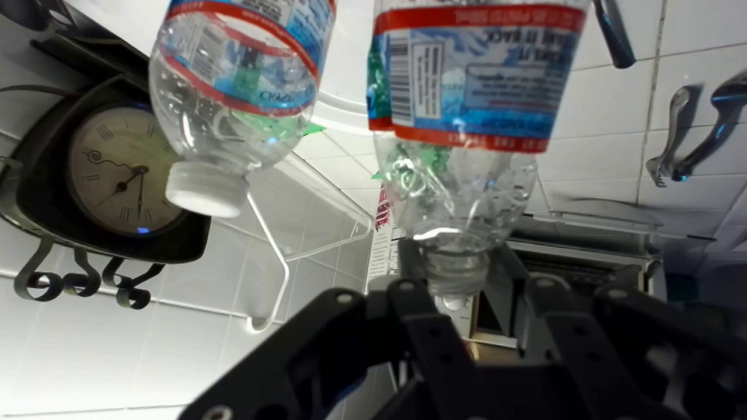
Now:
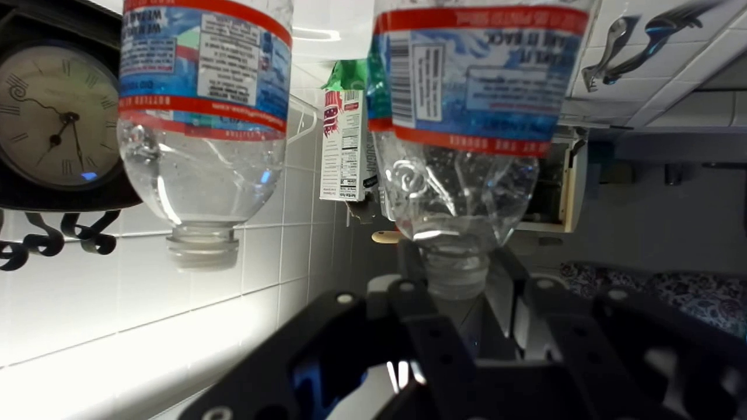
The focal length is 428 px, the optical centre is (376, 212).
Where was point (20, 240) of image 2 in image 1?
[60, 275]
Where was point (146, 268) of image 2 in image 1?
[174, 341]
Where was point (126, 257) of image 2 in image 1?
[157, 325]
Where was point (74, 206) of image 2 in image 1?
[121, 249]
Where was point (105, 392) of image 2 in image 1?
out of view
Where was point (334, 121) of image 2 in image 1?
[385, 215]
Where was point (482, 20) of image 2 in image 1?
moved
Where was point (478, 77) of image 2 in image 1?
moved
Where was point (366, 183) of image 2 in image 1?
hidden
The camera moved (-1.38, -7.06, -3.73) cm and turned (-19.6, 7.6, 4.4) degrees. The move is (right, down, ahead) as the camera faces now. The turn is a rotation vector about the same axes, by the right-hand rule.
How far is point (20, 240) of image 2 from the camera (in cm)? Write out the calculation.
Same point in image 1: (60, 275)
Lens distortion: small
Without the rotation = (60, 275) rotated by (19.6, -7.6, -4.4) degrees = (-36, 155)
Disparity in y = 155 - 240 = -85 px
Pixels from centre = 155 - 212 = -57 px
Depth = (focal length · move down - pixels from centre · move ahead) / disparity = (428 · (-7.06) - (-57) · (-3.73)) / (-85) = (-3021.68 - 212.61) / (-85) = -3234.29 / (-85) = 38.1 cm
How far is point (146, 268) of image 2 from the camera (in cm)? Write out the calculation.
Same point in image 1: (174, 341)
Lens distortion: small
Without the rotation = (174, 341) rotated by (19.6, -7.6, -4.4) degrees = (117, 212)
Disparity in y = 212 - 268 = -56 px
Pixels from centre = 212 - 212 = 0 px
Depth = (focal length · move down - pixels from centre · move ahead) / disparity = (428 · (-7.06) - 0 · (-3.73)) / (-56) = (-3021.68 - 0) / (-56) = -3021.68 / (-56) = 54.0 cm
